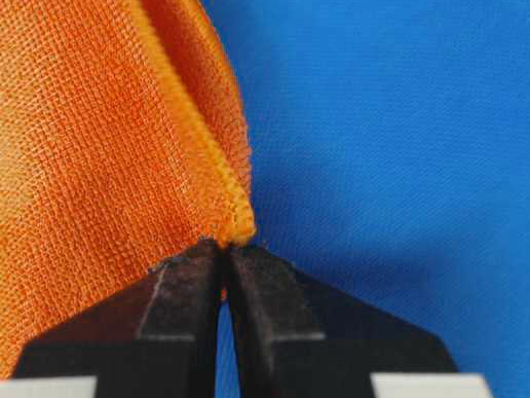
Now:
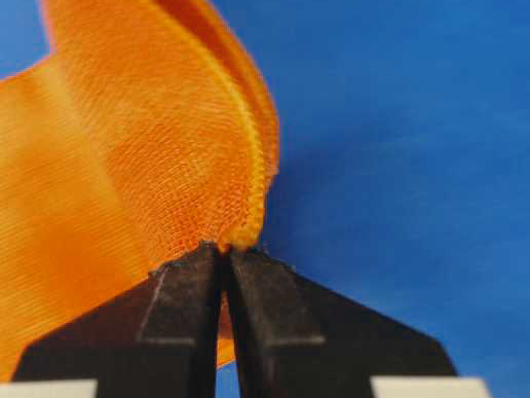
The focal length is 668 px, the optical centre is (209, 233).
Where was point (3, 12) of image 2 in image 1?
out of view
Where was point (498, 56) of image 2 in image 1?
out of view
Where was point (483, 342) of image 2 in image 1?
hidden
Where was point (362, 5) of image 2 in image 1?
out of view
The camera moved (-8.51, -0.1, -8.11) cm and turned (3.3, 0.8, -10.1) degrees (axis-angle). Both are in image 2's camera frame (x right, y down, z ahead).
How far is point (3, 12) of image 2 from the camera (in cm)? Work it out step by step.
In image 1: out of view, so can't triangulate
Estimated depth ≈ 30.9 cm
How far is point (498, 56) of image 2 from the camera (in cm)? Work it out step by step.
In image 1: out of view, so can't triangulate
Estimated depth ≈ 29.2 cm
